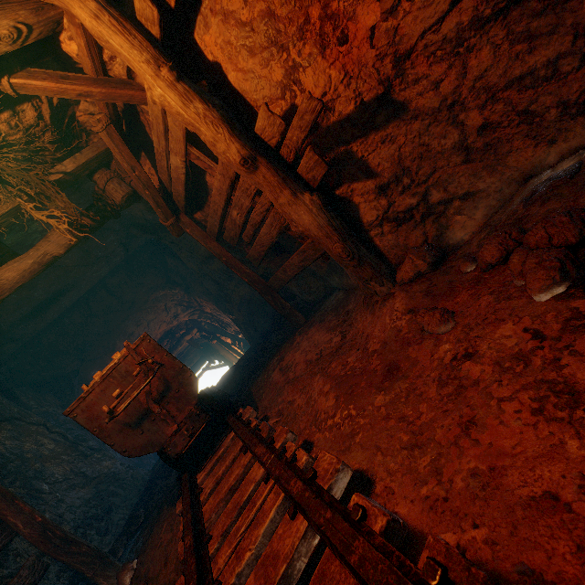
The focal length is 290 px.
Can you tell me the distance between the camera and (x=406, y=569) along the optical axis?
2.92ft

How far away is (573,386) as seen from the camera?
1066 millimetres

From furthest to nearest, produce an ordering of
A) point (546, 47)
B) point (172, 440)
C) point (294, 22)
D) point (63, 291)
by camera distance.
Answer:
1. point (63, 291)
2. point (172, 440)
3. point (294, 22)
4. point (546, 47)

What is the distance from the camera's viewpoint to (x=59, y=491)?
216 inches

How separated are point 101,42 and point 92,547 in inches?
219

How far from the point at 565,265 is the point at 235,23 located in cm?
280

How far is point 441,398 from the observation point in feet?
5.15

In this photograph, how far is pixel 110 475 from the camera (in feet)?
20.9

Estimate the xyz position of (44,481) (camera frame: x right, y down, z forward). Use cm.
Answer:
(-461, 350, 543)

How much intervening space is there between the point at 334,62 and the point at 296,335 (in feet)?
11.3

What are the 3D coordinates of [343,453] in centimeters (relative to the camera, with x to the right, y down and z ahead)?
(33, 105, 190)

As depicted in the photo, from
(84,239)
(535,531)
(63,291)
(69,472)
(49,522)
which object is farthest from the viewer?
(63,291)

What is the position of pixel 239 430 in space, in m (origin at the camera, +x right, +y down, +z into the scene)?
(-0.50, 1.31, 2.78)

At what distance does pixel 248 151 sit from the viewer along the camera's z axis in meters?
2.52

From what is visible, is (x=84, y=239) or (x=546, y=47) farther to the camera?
(x=84, y=239)

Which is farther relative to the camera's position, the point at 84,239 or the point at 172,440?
the point at 84,239

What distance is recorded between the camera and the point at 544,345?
1261 mm

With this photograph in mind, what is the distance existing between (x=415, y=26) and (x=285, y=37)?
94 centimetres

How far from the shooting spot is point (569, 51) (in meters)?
1.61

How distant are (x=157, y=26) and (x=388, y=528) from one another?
3.58 m

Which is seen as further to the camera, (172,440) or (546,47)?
(172,440)

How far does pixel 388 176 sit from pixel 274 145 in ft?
3.39

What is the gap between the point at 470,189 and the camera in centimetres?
237
